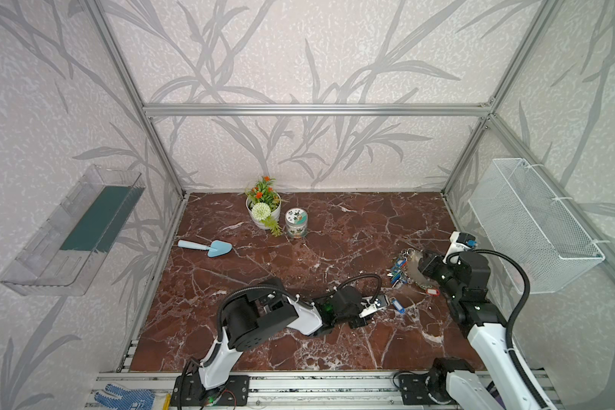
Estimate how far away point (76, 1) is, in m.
0.71
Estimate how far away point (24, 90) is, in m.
0.58
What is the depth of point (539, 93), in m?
0.81
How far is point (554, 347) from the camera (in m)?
0.76
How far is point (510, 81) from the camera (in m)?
0.89
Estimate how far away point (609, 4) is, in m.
0.62
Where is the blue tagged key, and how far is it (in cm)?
(395, 303), 91.0 cm
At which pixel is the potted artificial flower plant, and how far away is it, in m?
(264, 204), 0.967 m
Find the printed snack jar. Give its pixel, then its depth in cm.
(297, 219), 103.4 cm
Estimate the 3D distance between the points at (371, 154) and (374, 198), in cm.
19.2
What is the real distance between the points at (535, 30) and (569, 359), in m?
0.89
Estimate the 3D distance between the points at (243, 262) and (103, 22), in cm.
80.9
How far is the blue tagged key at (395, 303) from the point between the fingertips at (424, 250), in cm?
21.1
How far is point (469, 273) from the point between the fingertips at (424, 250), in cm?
22.4
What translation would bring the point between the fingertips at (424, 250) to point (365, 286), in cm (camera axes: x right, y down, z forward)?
-14.4, 13.8, 13.3
